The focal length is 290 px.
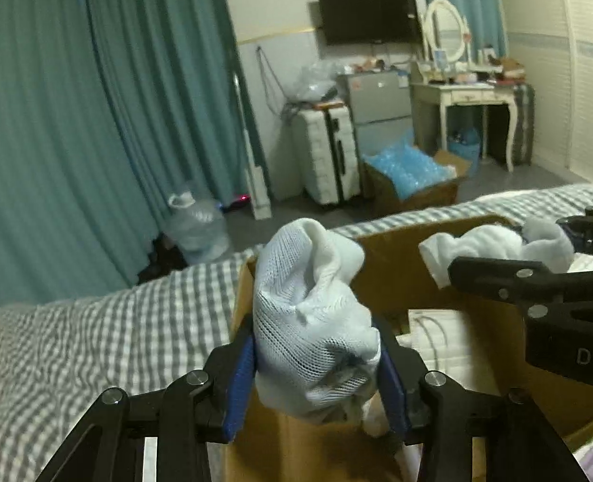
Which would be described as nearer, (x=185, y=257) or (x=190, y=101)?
(x=185, y=257)

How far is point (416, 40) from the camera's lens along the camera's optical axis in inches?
62.23

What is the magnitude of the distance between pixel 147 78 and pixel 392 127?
5.238 feet

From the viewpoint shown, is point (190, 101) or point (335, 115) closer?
point (335, 115)

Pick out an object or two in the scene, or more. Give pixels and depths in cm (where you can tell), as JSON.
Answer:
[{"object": "open cardboard box", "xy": [303, 481]}, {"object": "white knit sock", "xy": [312, 310], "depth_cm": 9.8}]

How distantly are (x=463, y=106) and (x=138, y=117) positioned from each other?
232.0 cm

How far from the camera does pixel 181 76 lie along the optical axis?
1577 mm

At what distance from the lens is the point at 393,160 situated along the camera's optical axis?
1.366 meters

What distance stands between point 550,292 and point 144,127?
2096 mm

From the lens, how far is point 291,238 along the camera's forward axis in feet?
0.383

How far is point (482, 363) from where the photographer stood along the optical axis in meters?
0.193

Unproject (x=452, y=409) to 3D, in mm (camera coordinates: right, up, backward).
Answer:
(39, -43, -58)

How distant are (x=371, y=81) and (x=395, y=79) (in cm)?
16.0

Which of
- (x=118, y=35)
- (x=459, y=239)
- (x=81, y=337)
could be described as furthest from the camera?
(x=118, y=35)

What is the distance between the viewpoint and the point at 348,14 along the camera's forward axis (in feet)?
4.713

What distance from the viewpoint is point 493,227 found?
0.401ft

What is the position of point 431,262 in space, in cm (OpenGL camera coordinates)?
(6.8, -1.1, -13.6)

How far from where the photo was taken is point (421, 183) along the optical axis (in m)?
1.267
